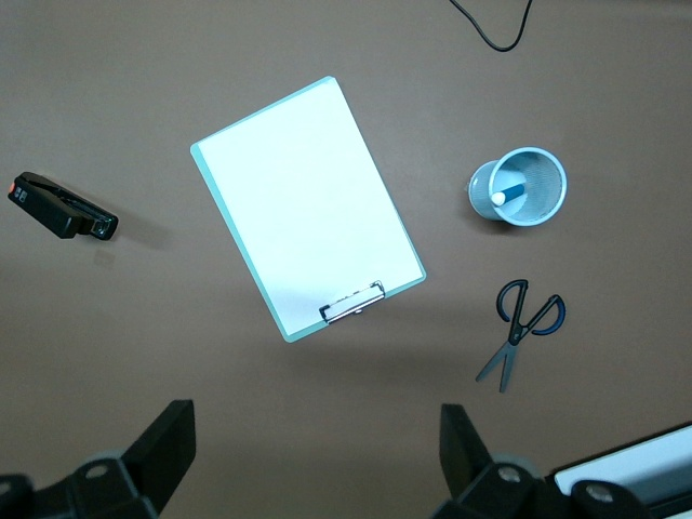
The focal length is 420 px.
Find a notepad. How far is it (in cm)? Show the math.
Location: (292, 175)
Opposite edges: (260, 110), (359, 310)
Size in pixels = √((359 − 260)² + (310 − 110)²) = 223 px
True size ≈ 30.8 cm
Distance from the camera = focal length × true size ÷ size in pixels = 420 × 30.8 ÷ 223 = 58.0 cm
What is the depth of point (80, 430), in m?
0.621
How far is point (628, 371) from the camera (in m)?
0.589
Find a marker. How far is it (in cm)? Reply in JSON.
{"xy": [515, 191], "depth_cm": 55.3}
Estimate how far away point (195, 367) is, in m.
0.608
